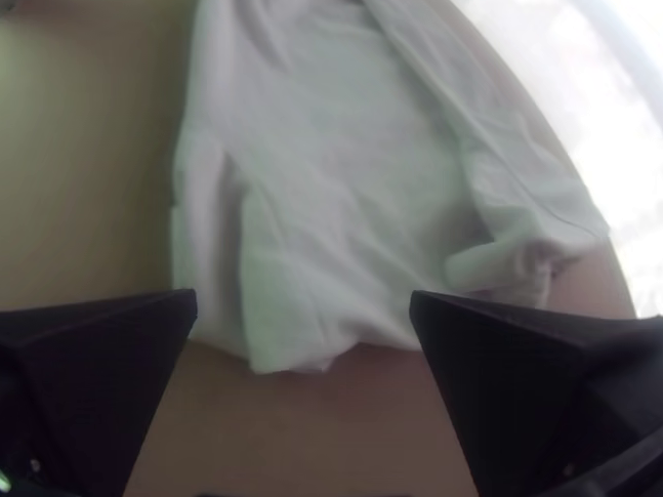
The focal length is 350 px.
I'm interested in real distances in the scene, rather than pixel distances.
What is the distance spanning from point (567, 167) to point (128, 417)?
53.5 centimetres

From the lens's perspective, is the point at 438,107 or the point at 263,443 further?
the point at 438,107

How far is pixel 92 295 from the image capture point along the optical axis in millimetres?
185

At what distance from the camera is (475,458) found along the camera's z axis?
7.4cm

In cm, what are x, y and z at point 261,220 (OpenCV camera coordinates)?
(-4.4, -1.7, 22.0)

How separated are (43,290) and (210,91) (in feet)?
0.634

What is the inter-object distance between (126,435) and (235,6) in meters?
0.373

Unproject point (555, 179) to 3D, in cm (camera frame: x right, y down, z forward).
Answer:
(24.0, -6.5, 31.4)

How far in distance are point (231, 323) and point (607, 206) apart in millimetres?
729

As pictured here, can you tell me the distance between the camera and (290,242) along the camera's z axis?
224mm

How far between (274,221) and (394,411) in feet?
0.513

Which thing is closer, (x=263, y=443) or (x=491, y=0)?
(x=263, y=443)

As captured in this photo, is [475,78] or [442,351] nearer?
[442,351]

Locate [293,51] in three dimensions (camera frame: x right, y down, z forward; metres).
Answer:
(-0.035, -0.190, 0.302)

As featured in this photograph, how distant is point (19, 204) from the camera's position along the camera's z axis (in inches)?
7.01

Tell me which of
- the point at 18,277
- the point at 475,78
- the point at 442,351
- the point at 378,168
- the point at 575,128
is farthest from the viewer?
the point at 575,128

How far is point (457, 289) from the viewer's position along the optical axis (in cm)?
26.8

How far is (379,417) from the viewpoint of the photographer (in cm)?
22.4

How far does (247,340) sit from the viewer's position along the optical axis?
0.205m

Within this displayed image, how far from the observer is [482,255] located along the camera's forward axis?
0.230m

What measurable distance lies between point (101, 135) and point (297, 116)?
159mm

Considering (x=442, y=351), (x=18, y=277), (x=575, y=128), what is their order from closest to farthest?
(x=442, y=351) → (x=18, y=277) → (x=575, y=128)

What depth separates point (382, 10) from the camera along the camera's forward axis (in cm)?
34.5
